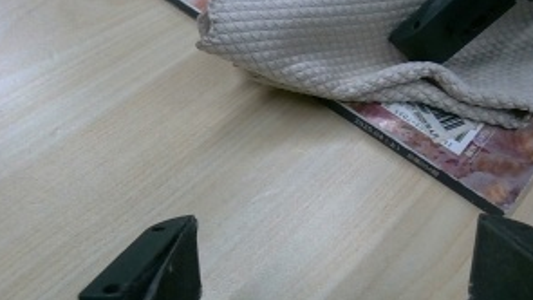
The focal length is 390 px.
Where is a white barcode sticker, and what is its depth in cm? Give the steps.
Location: (452, 132)
Edges: (392, 113), (471, 140)
Size in pixels = √((471 − 392)² + (140 − 113)²) = 83 px
Physical size ≈ 3.1 cm
Distance from the camera = focal length × physical size / size in pixels = 390 × 3.1 / 83 = 14.6 cm
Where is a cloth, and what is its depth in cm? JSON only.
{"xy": [304, 38], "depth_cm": 13.8}
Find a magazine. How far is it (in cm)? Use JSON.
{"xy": [481, 158], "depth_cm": 14.3}
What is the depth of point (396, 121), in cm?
14.9
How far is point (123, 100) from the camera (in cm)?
16.2
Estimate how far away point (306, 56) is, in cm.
14.2
